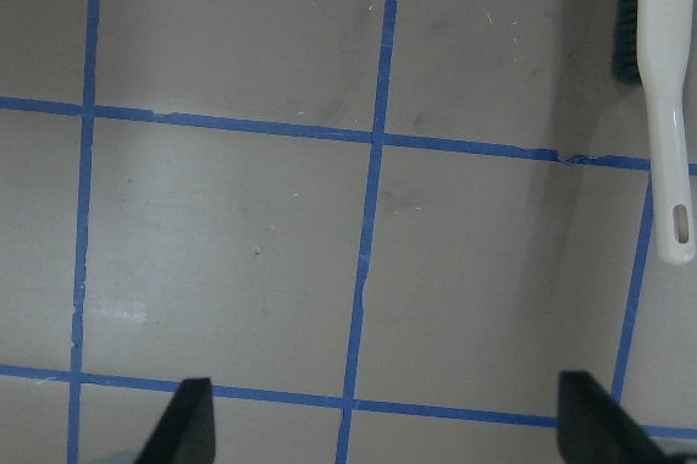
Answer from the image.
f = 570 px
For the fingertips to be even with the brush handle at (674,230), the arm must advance 24 centimeters.
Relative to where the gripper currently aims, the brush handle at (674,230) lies 22 centimeters to the right and 0 centimeters up.
